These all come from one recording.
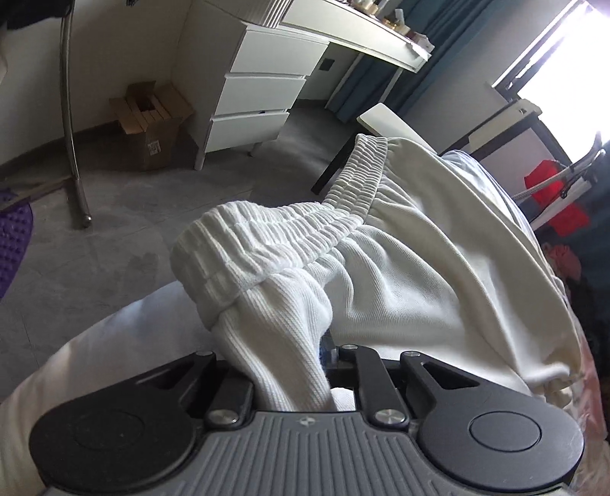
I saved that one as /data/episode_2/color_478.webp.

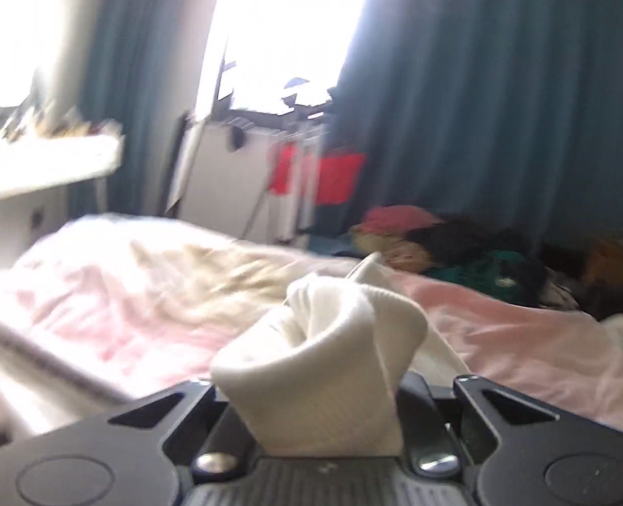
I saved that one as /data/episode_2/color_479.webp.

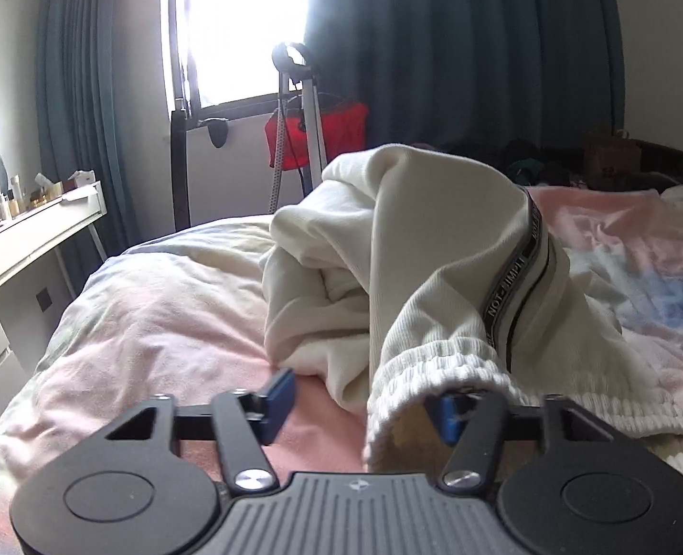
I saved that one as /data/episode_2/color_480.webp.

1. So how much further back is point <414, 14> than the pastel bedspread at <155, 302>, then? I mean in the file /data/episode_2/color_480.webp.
My estimate is 0.912 metres.
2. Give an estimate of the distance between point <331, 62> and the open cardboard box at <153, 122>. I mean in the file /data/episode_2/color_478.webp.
Estimated: 1.227 metres.
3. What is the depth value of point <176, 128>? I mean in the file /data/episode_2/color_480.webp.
Close to 0.778 metres.
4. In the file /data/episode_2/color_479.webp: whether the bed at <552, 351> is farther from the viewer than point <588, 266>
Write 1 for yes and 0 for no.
0
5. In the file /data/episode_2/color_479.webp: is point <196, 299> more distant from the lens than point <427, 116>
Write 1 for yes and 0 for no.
0
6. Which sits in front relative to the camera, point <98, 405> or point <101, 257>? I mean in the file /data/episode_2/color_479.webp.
The closer one is point <98, 405>.
